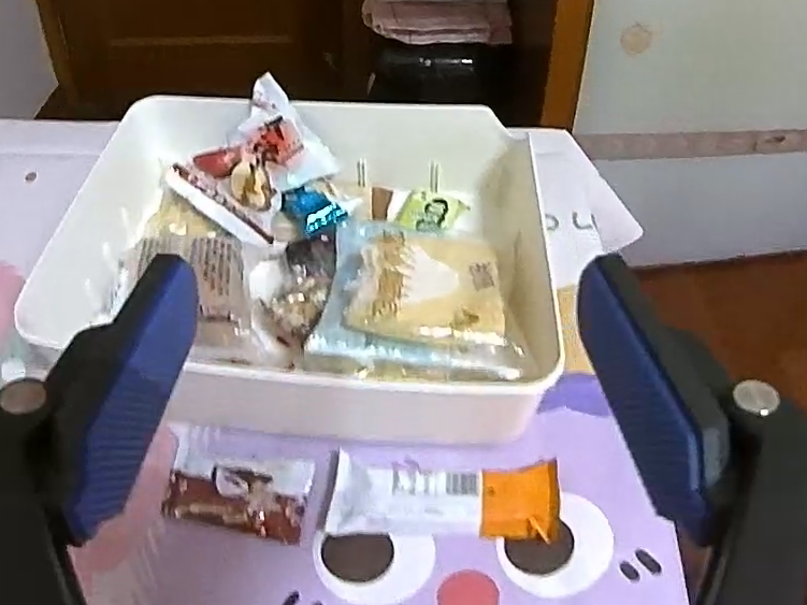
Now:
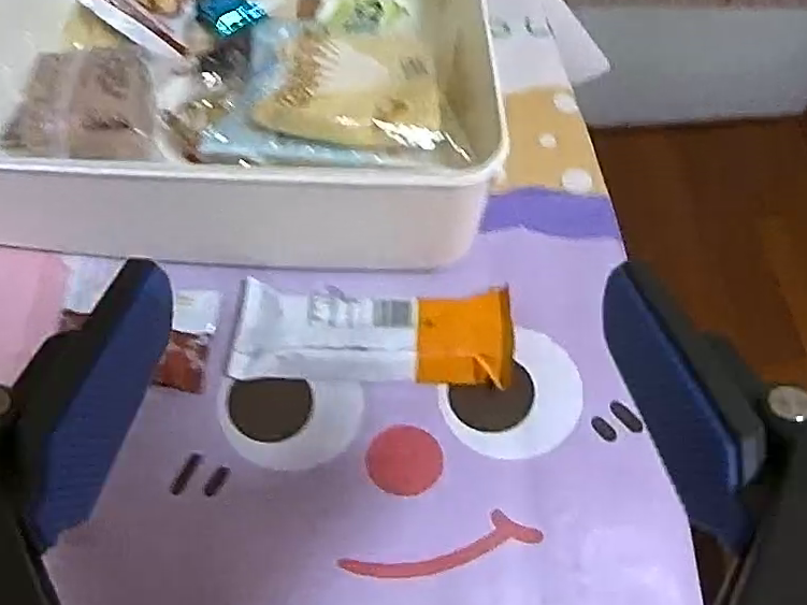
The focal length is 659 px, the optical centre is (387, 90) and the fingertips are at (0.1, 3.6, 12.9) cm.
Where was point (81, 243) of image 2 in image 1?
[188, 414]
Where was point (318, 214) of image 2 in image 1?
[406, 410]
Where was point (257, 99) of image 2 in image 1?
[348, 303]
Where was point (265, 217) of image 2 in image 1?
[361, 410]
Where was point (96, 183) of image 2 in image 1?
[211, 378]
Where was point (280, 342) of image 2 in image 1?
[369, 506]
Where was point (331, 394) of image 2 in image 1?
[409, 546]
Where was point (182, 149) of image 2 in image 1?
[275, 334]
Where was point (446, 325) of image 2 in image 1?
[505, 493]
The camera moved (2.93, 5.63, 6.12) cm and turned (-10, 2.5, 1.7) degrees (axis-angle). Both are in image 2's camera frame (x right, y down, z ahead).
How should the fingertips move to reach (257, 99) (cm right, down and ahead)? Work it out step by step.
Same point in image 1: (348, 303)
Lens distortion: too large to triangulate
Depth ~ 32.9 cm
Right of the camera = (x - centre x) * depth / focal length = (257 - 387) * 32.9 / 659 = -6.5 cm
Down from the camera = (y - centre y) * depth / focal length = (99 - 90) * 32.9 / 659 = 0.4 cm
From the fingertips = (right, down, depth) - fingertips = (-6.5, 0.4, 32.9) - (0.1, 3.6, 12.9) = (-6.6, -3.2, 20.0) cm
Between the fingers? no
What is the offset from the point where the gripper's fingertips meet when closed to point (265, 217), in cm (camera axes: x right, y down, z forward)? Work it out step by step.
Same point in image 1: (361, 410)
Lens distortion: large, but it has little effect on this depth
Without the rotation = (361, 410) rotated by (10, -2.5, -1.7) degrees = (342, 279)
Parallax in x = 342 - 265 = 77 px
Pixels from centre = 342 - 387 = -45 px
Depth = (focal length * move right - pixels from centre * move ahead) / parallax = (659 * 2.93 - (-45) * 6.12) / 77 = (1930.87 - (-275.4)) / 77 = 2206.27 / 77 = 28.7 cm
Right of the camera = (x - centre x) * depth / focal length = (265 - 387) * 28.7 / 659 = -5.3 cm
Down from the camera = (y - centre y) * depth / focal length = (217 - 90) * 28.7 / 659 = 5.5 cm
From the fingertips = (right, down, depth) - fingertips = (-5.3, 5.5, 28.7) - (0.1, 3.6, 12.9) = (-5.4, 1.9, 15.8) cm
Between the fingers? no
